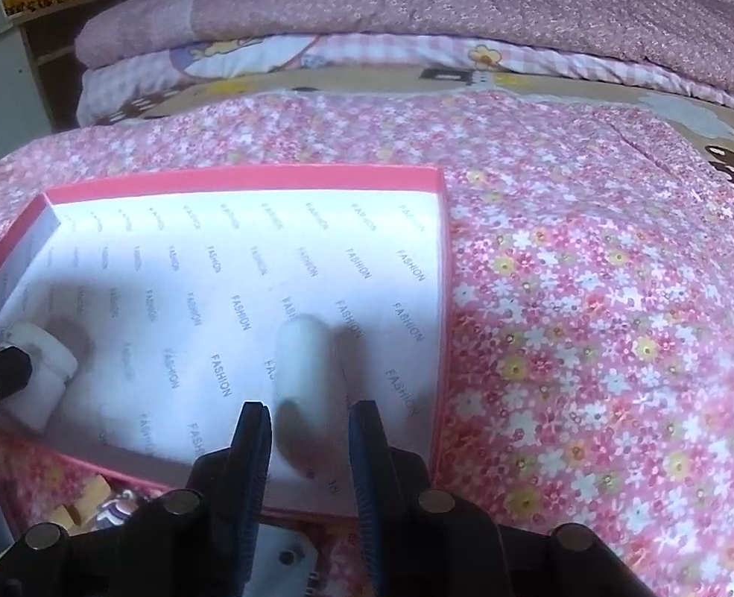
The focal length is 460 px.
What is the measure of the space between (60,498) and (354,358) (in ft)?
0.487

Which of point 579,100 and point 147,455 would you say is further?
point 579,100

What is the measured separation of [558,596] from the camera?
0.057 metres

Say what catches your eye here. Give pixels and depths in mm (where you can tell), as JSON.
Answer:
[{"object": "jar", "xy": [48, 370], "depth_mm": 174}, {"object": "metal plate", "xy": [267, 593], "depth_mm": 132}, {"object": "white oval case", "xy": [305, 385]}]

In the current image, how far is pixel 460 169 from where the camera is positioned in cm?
32.9

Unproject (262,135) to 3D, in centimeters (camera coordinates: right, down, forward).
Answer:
(-9.2, -14.8, 38.9)

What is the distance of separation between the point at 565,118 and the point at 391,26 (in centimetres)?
33.7

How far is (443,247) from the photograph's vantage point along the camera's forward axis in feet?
0.714

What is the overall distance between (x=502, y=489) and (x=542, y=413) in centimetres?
3.6

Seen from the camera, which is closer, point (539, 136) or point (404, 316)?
point (404, 316)

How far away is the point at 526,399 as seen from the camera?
180mm

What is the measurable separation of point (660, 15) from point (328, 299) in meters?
0.761

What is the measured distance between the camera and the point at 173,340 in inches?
8.17

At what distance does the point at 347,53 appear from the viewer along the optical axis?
648 mm

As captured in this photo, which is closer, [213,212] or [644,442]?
[644,442]

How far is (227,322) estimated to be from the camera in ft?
0.699

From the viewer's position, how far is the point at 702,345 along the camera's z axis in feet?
0.596

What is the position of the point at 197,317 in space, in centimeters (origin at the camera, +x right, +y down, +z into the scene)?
(-8.4, 0.9, 21.7)
